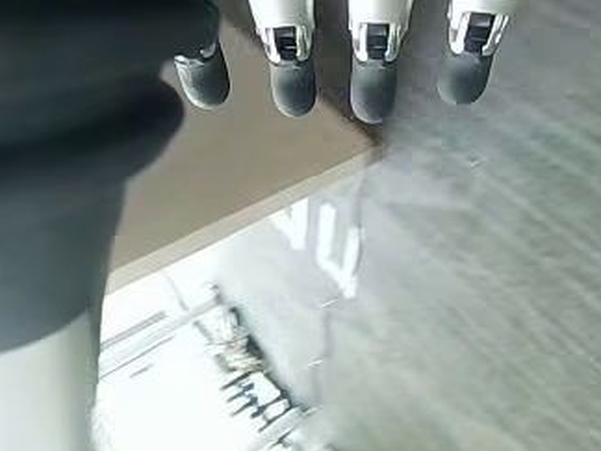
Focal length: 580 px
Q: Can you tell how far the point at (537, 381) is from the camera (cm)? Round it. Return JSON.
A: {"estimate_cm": 109}
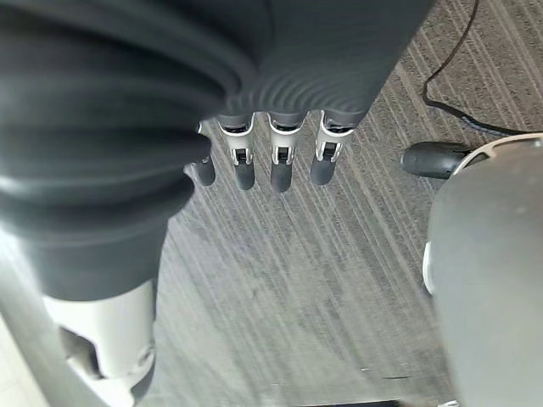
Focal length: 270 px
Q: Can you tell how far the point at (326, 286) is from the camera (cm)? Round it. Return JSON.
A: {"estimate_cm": 71}
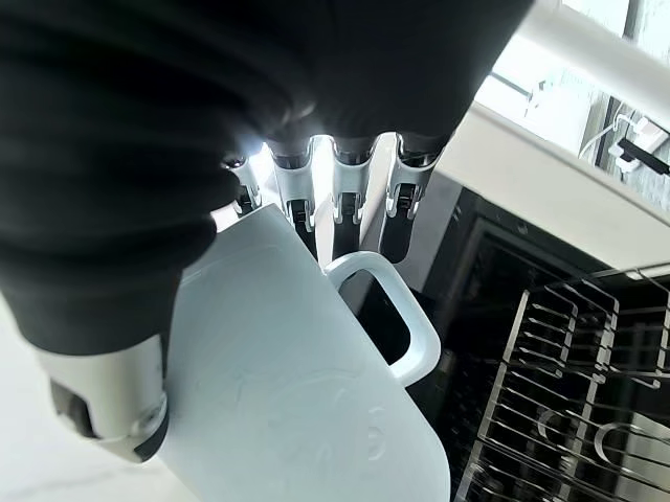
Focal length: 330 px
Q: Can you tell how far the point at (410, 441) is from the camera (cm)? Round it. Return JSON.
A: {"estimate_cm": 11}
